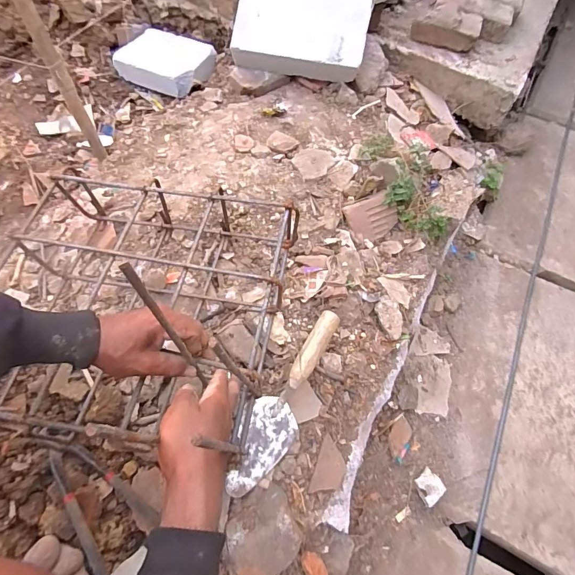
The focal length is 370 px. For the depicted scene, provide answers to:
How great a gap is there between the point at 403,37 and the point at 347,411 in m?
1.04

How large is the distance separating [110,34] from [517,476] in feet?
5.63

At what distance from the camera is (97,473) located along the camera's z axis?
52.7 cm

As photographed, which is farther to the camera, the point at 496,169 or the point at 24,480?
the point at 496,169

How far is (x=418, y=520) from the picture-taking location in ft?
2.24

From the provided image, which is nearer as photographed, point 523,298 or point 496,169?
point 523,298

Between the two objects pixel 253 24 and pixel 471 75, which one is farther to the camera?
pixel 471 75

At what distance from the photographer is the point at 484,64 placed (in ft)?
3.39

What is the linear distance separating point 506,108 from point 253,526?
1156mm

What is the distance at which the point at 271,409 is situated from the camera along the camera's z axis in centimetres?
60.2

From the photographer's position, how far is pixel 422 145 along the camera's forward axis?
35.98 inches

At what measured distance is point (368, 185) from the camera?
0.80 m

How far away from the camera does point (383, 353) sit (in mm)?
688

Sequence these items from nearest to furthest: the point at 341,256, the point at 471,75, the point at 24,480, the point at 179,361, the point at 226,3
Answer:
the point at 179,361
the point at 24,480
the point at 341,256
the point at 471,75
the point at 226,3

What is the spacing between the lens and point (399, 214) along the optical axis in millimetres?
809

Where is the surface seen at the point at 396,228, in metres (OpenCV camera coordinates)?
(0.242, -0.132, 0.821)

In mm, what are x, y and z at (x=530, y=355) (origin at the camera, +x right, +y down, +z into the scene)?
(540, 149, 827)

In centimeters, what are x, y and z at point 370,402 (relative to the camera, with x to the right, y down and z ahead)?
(14.6, 20.1, 65.7)

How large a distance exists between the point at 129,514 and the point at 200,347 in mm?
271

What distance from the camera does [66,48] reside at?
4.143 ft

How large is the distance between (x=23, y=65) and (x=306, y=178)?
109.1 cm

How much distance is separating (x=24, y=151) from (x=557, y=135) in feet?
5.51

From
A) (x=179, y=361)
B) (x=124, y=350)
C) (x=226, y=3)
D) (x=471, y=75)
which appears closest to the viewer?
(x=124, y=350)
